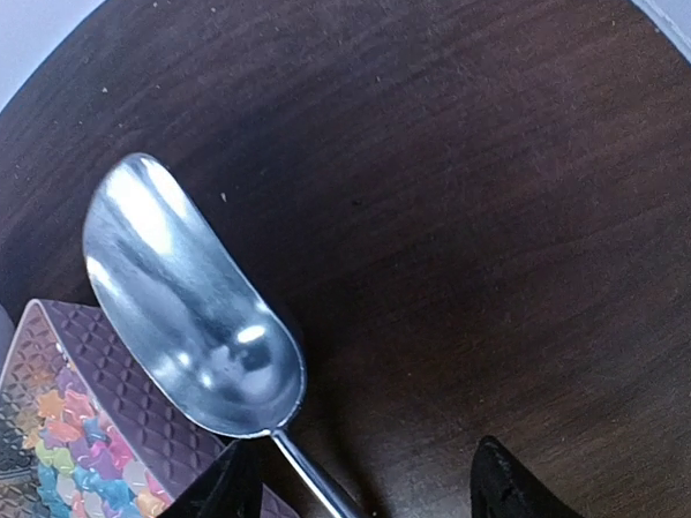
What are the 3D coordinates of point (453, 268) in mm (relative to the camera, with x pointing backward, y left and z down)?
(-148, -42, 4)

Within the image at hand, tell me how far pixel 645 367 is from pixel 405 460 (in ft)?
0.34

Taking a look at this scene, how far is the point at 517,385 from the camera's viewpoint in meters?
0.13

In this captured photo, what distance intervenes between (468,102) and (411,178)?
45mm

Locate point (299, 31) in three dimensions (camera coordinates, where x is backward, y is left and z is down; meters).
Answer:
(-0.197, 0.027, -0.130)

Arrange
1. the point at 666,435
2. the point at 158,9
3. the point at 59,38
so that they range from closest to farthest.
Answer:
the point at 666,435 → the point at 158,9 → the point at 59,38

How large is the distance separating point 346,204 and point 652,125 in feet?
0.48

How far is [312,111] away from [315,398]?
0.13 metres

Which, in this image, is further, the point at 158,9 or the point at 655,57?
the point at 158,9

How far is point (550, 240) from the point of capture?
0.455 ft

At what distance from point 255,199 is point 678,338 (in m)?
0.20

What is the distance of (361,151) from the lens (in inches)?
6.69

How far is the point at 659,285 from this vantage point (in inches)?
4.77

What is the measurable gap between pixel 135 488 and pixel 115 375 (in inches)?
2.83

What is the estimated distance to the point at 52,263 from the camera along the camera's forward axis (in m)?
0.23

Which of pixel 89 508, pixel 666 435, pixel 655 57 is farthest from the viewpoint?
pixel 89 508

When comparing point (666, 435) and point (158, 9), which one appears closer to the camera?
point (666, 435)

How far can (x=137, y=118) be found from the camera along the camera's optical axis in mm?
225

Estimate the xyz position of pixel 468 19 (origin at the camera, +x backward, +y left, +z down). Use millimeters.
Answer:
(-168, -63, -123)

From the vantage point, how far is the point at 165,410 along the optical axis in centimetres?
15.3

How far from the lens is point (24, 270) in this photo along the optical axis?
241 mm

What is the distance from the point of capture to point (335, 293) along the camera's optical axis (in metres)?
0.16

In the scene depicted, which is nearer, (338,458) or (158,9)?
(338,458)
